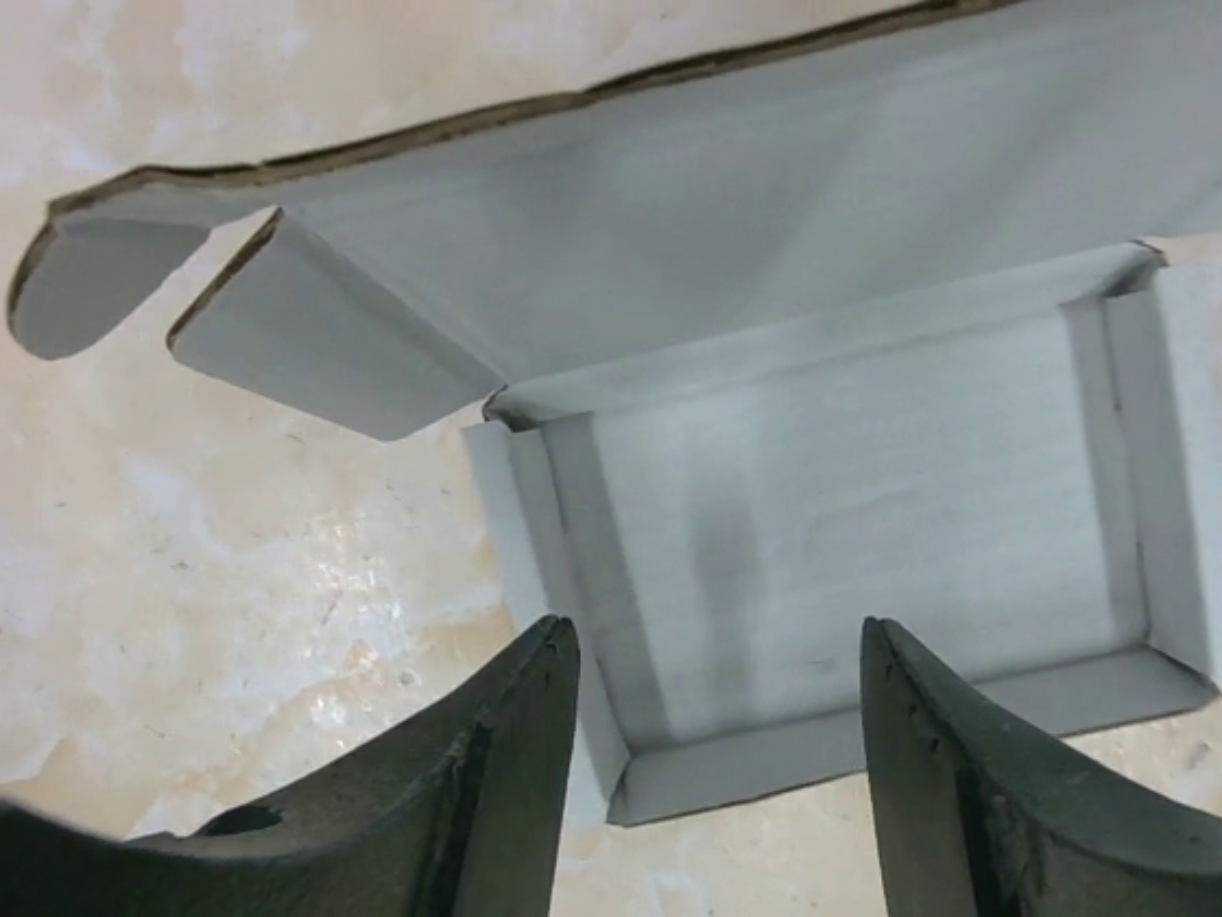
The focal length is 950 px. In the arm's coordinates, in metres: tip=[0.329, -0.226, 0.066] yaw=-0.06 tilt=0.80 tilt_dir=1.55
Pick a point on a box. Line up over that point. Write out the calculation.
Box: pixel (760, 402)
Where the gripper would land: (724, 597)
Offset right in the picture: about 0.008 m
Offset up in the picture: about 0.041 m
Picture right, in the arm's axes = (cos(yaw), sin(yaw)) = (cos(-0.06), sin(-0.06)) = (0.998, -0.060)
Picture up, in the arm's axes = (-sin(yaw), cos(yaw)) = (0.060, 0.998)
Move = offset right * picture right + offset up * picture up = 0.008 * (0.998, -0.060) + 0.041 * (0.060, 0.998) = (0.010, 0.040) m
Goal = tip + move = (0.329, -0.226) + (0.010, 0.040) = (0.339, -0.186) m
Distance to move = sqrt(0.010^2 + 0.040^2) = 0.041 m
Already lined up (within 0.02 m)? 0.041 >= 0.02, so no
